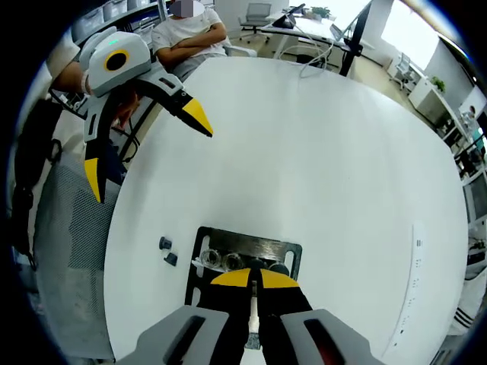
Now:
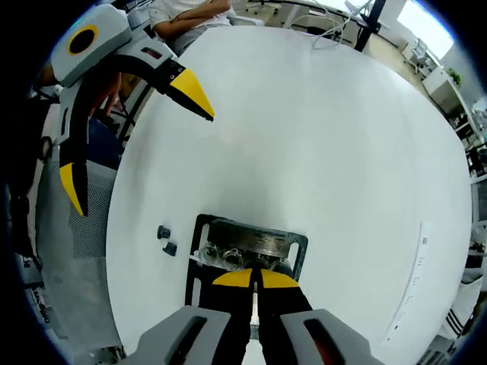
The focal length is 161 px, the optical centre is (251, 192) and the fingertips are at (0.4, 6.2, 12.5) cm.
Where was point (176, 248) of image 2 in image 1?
[177, 258]
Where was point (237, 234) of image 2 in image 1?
[236, 240]
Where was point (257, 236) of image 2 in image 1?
[255, 242]
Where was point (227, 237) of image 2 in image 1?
[228, 241]
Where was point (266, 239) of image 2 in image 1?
[263, 244]
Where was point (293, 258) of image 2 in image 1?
[289, 265]
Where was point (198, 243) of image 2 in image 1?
[199, 253]
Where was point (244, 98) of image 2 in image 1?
[239, 120]
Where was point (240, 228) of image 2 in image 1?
[238, 234]
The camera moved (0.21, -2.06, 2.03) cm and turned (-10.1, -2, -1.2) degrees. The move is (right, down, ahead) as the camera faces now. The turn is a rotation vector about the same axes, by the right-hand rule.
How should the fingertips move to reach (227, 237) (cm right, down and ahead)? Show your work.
Match in image 1: (228, 241)
Lens distortion: small
Corrected for the turn = (228, 241) rotated by (10.1, 2, 1.2) degrees = (234, 211)
Disparity in y = 211 - 237 = -26 px
Pixels from centre = 211 - 192 = 19 px
Depth = (focal length * move down - pixels from centre * move ahead) / disparity = (161 * (-2.06) - 19 * 2.03) / (-26) = (-331.66 - 38.57) / (-26) = -370.23 / (-26) = 14.2 cm
Right of the camera = (x - centre x) * depth / focal length = (227 - 251) * 14.2 / 161 = -2.1 cm
Down from the camera = (y - centre y) * depth / focal length = (237 - 192) * 14.2 / 161 = 4.0 cm
Offset = (right, down, depth) - fingertips = (-2.1, 4.0, 14.2) - (0.4, 6.2, 12.5) = (-2.5, -2.2, 1.7) cm
Between the fingers? no
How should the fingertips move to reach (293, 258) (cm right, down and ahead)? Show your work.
Match in image 1: (289, 265)
Lens distortion: small
Corrected for the turn = (289, 265) rotated by (10.1, 2, 1.2) degrees = (291, 234)
Disparity in y = 234 - 258 = -24 px
Pixels from centre = 234 - 192 = 42 px
Depth = (focal length * move down - pixels from centre * move ahead) / disparity = (161 * (-2.06) - 42 * 2.03) / (-24) = (-331.66 - 85.26) / (-24) = -416.92 / (-24) = 17.4 cm
Right of the camera ~ 4.9 cm
Down from the camera ~ 7.8 cm
Offset = (right, down, depth) - fingertips = (4.9, 7.8, 17.4) - (0.4, 6.2, 12.5) = (4.5, 1.6, 4.9) cm
Between the fingers? no
